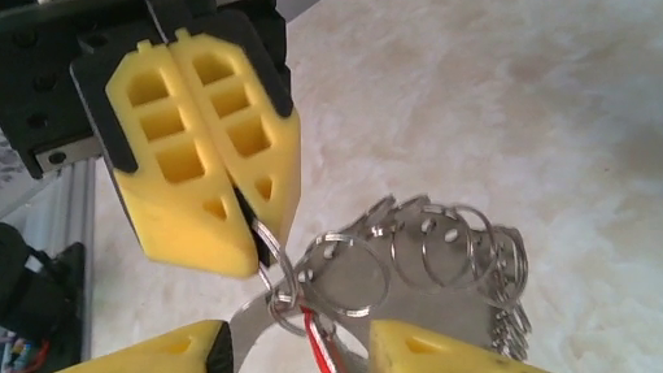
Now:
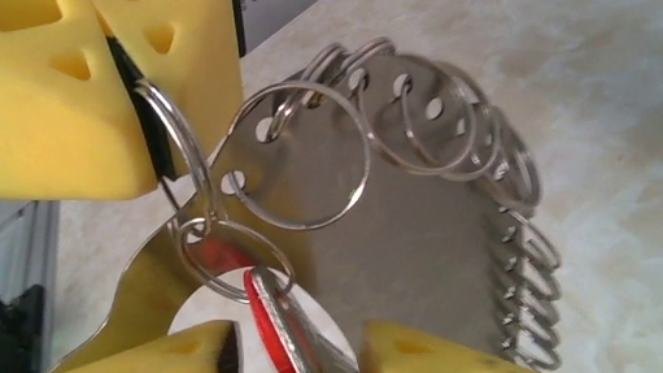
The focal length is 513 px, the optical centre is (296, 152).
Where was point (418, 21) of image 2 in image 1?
[438, 15]
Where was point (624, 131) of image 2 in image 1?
[613, 145]
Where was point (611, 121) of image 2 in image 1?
[603, 134]
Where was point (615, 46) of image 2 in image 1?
[617, 60]
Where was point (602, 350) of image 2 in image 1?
[567, 338]
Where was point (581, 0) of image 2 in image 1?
[593, 10]
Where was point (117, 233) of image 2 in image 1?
hidden
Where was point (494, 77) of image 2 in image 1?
[504, 80]
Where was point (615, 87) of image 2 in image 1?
[611, 101]
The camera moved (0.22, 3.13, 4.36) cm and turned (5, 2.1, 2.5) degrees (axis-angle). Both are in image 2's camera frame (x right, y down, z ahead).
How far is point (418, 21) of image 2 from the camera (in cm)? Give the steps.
In image 1: (438, 15)
Lens distortion: small
With the camera's turn undone = (438, 15) rotated by (-5, -2.1, -2.5) degrees = (410, 58)
Parallax in y = 58 - 21 = 37 px
Pixels from centre = 58 - 152 = -94 px
Depth = (focal length · move down - pixels from centre · move ahead) / parallax = (513 · 3.13 - (-94) · 4.36) / 37 = (1605.69 - (-409.84)) / 37 = 2015.53 / 37 = 54.5 cm
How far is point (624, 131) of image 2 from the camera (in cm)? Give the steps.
In image 1: (613, 145)
Lens distortion: small
With the camera's turn undone = (613, 145) rotated by (-5, -2.1, -2.5) degrees = (588, 176)
Parallax in y = 176 - 131 = 45 px
Pixels from centre = 176 - 152 = 24 px
Depth = (focal length · move down - pixels from centre · move ahead) / parallax = (513 · 3.13 - 24 · 4.36) / 45 = (1605.69 - 104.64) / 45 = 1501.05 / 45 = 33.4 cm
